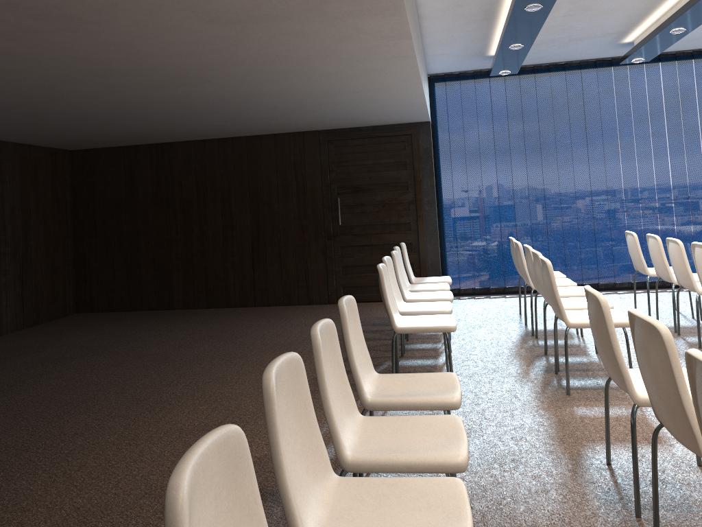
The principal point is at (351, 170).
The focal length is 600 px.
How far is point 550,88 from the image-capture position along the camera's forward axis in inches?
328

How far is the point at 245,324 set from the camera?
725 centimetres

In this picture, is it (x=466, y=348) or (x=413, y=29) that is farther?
(x=466, y=348)

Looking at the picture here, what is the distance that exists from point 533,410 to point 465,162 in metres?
5.01

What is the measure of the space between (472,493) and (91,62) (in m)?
3.60

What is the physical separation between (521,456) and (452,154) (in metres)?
5.65

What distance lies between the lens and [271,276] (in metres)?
8.56

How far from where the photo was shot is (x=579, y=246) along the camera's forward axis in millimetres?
8166

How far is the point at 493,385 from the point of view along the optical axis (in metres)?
4.30

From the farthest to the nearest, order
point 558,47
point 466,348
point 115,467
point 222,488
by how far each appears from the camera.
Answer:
point 558,47 → point 466,348 → point 115,467 → point 222,488

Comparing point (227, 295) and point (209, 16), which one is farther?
point (227, 295)

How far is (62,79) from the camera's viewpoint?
4692 millimetres

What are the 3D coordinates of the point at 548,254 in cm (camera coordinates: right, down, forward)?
(270, 115, 822)

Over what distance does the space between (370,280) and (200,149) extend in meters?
3.12

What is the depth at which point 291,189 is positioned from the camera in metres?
8.58

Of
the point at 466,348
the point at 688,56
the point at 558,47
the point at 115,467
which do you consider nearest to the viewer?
the point at 115,467

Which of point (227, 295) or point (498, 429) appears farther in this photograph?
point (227, 295)

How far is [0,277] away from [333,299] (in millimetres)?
4274

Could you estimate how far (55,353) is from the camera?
20.6 feet

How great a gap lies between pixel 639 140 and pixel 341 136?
404 cm

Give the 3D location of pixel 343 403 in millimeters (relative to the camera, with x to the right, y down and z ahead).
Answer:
(-29, 926, 2395)

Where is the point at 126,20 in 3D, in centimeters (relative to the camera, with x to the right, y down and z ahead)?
(-127, -85, 339)

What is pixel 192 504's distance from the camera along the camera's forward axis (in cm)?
106
